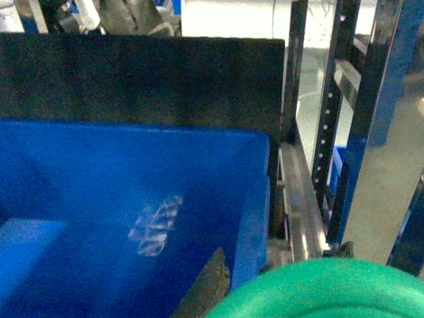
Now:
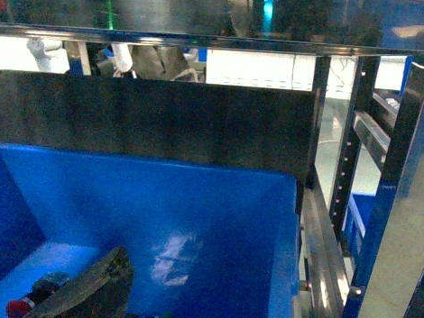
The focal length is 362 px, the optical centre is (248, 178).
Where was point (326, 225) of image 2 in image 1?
[306, 183]
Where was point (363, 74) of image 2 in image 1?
[342, 19]
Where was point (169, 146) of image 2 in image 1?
[130, 108]
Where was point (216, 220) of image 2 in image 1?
[187, 185]
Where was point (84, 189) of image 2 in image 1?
[43, 161]
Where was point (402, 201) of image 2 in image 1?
[373, 156]
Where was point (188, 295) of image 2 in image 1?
[164, 265]
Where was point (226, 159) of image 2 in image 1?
[194, 120]
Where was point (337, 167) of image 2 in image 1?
[319, 120]
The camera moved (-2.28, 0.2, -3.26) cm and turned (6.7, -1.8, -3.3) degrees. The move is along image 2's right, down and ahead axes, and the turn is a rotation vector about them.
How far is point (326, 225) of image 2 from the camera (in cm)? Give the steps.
Same point in image 1: (306, 183)
Lens distortion: small
With the camera's turn undone = (306, 183) rotated by (-6.7, 1.8, 3.3) degrees = (317, 229)
Disparity in x = 317 - 326 = -9 px, too small to triangulate
Depth ≈ 74.1 cm
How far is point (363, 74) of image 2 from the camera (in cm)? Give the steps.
Same point in image 1: (342, 19)
Lens distortion: small
With the camera's turn undone = (342, 19) rotated by (-6.7, 1.8, 3.3) degrees = (358, 72)
Disparity in x = 358 - 363 = -5 px, too small to triangulate
Depth ≈ 85.1 cm
